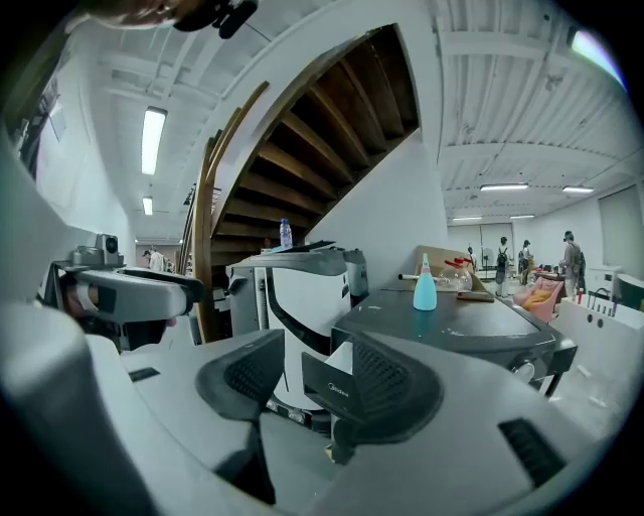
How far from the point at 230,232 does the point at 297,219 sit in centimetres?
82.8

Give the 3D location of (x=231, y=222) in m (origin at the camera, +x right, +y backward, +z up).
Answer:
(-0.925, -1.417, 0.349)

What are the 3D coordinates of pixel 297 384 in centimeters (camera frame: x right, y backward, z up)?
(-12.3, -63.0, -64.7)

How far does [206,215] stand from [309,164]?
111.8cm

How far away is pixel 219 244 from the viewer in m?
1.47

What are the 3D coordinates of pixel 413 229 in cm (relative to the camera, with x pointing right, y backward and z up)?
(102.2, -154.5, 30.1)

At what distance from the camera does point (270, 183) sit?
1.29m

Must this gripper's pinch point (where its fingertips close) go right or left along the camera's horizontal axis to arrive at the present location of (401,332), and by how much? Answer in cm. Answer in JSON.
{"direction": "right", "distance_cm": 21.6}

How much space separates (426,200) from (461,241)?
428.3 cm

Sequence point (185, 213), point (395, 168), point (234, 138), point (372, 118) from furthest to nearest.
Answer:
point (185, 213) → point (395, 168) → point (234, 138) → point (372, 118)

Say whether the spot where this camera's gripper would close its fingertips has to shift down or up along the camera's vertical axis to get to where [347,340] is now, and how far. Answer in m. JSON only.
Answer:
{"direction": "down", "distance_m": 0.179}

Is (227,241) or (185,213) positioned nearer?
(227,241)

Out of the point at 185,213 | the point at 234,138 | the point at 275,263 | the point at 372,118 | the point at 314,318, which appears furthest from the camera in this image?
the point at 185,213

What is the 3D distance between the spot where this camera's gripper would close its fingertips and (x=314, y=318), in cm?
57.9

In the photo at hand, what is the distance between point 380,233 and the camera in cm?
171.2

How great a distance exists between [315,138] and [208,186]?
111.9 cm

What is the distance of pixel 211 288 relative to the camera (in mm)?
1260

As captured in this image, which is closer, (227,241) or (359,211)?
(227,241)

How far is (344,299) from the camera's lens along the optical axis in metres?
0.81

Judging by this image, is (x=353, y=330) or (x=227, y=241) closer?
(x=353, y=330)

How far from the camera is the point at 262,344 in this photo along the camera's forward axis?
0.08 m

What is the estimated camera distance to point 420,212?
150.1 cm

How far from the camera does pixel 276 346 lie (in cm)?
8.8

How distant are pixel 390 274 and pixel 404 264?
0.19 meters

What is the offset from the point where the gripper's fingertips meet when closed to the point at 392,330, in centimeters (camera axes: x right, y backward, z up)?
(19.8, -25.7, -14.5)

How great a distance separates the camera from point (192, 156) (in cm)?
152.1

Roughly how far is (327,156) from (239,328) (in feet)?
4.93
